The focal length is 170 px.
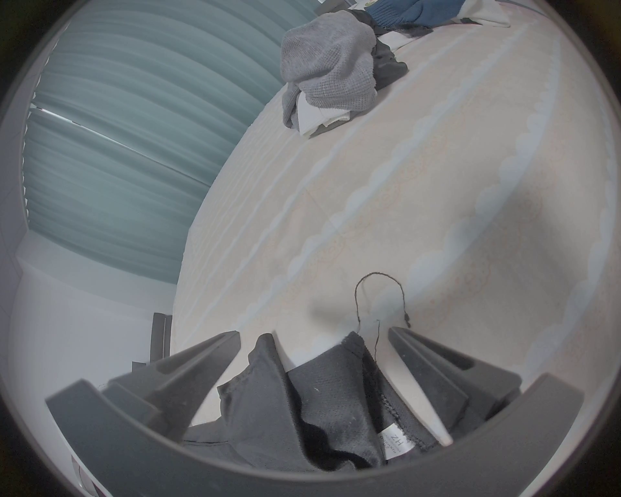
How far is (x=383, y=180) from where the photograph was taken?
0.121 m

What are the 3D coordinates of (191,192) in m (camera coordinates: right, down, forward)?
(-1.067, -0.509, 1.263)

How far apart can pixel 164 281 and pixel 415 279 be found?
293.4 cm

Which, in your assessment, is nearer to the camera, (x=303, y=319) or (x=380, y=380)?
(x=380, y=380)

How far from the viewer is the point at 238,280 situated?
240 mm

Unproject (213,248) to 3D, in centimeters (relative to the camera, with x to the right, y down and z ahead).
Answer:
(-25.6, -0.3, 40.8)

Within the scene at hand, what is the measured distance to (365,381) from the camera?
0.262 feet

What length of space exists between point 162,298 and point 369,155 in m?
2.830

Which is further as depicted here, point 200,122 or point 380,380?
point 200,122

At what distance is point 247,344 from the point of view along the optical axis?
0.180 meters

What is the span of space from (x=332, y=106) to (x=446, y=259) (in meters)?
0.200

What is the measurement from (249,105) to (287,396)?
1.514m

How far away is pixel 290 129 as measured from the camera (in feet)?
0.987

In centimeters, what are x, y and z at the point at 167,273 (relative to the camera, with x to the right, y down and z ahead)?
(-197.2, 33.2, 187.0)

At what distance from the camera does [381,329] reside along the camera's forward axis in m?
0.091

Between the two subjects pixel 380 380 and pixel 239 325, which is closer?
pixel 380 380

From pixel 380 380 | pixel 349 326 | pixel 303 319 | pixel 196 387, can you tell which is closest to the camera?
pixel 196 387

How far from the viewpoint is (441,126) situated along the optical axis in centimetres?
9.4

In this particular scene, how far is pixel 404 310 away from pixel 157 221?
207.2 cm

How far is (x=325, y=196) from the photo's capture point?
16.0 centimetres

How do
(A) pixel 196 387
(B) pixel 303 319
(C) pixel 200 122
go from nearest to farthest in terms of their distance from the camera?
1. (A) pixel 196 387
2. (B) pixel 303 319
3. (C) pixel 200 122

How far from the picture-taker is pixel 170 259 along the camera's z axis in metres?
1.732

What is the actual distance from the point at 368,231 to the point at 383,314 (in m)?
0.057
